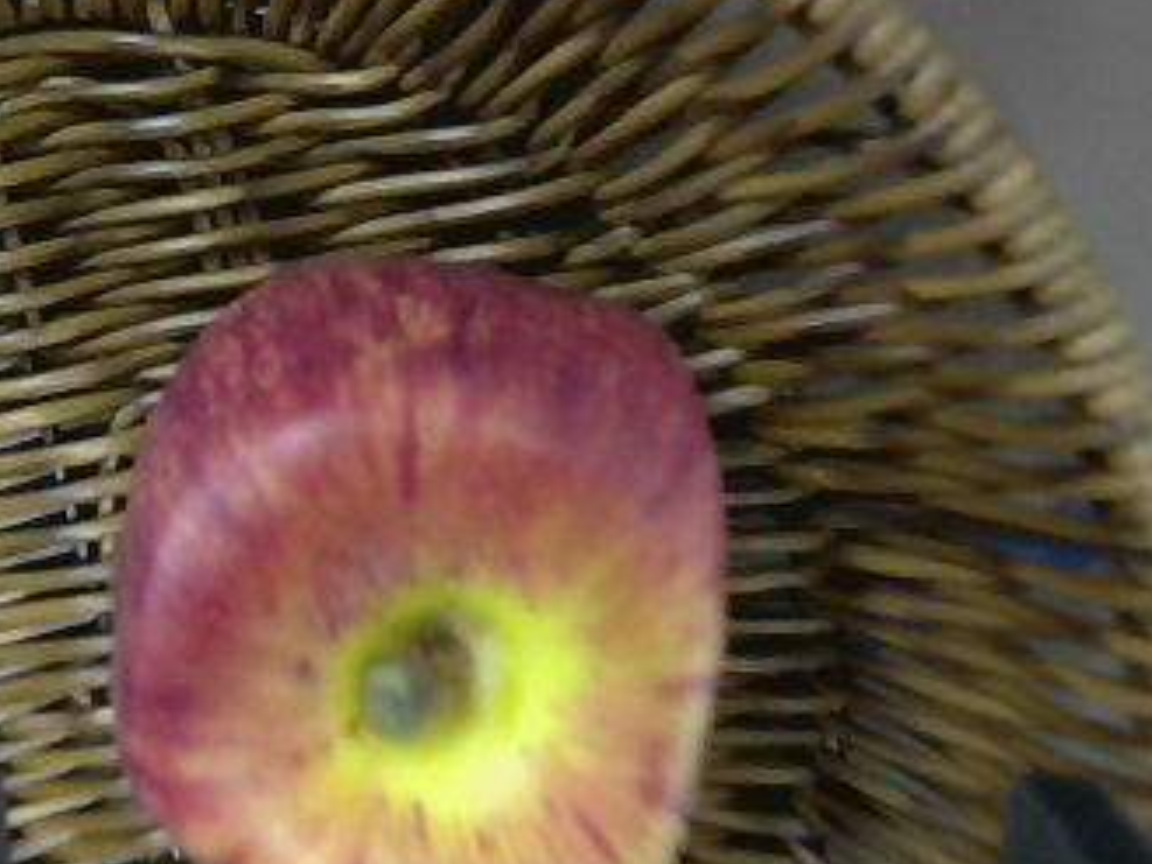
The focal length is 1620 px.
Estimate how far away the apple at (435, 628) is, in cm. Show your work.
Physical size: about 5.8 cm
Edges: (115, 573), (715, 677)
Size in the image = sqrt((715 - 115)^2 + (677 - 573)^2) = 609 px
Depth = focal length * physical size / size in the image = 1620 * 5.8 / 609 = 15.4 cm
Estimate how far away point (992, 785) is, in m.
0.194
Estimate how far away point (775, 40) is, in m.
0.181
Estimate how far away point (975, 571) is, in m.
0.191
